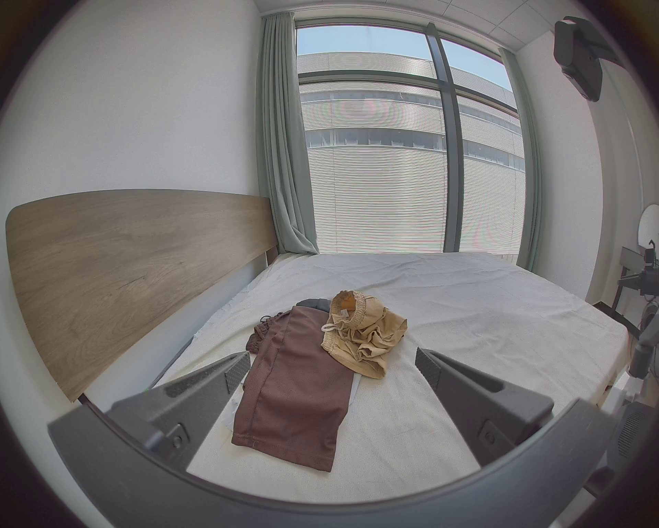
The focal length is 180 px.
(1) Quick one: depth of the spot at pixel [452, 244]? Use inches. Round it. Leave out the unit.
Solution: 57
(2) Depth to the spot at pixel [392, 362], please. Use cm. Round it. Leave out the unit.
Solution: 41
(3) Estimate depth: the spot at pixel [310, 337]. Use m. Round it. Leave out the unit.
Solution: 0.43
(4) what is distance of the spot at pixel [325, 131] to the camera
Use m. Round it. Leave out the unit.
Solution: 1.28
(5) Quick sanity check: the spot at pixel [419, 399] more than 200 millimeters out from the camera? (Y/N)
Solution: Y
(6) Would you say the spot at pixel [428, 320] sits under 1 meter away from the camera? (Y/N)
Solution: Y
